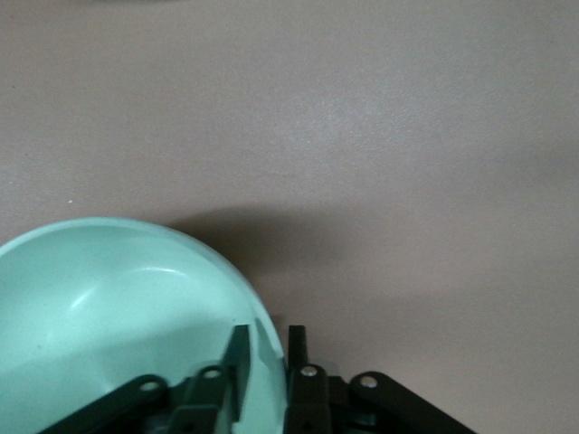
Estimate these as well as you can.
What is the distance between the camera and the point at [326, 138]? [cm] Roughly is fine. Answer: I'd estimate 17 centimeters.
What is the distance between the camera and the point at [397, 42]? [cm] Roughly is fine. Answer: I'd estimate 16 centimeters.
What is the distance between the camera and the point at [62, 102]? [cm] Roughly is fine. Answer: I'd estimate 16 centimeters.
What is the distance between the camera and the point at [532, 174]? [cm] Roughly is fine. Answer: I'd estimate 17 centimeters.
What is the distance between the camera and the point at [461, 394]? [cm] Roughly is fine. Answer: I'd estimate 18 centimeters.
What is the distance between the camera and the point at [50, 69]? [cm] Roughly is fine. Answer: I'd estimate 16 centimeters.
